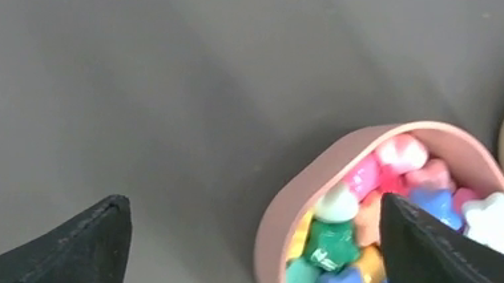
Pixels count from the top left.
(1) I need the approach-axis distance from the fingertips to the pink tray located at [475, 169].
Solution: 2 in
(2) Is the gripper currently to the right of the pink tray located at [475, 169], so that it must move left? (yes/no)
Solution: no
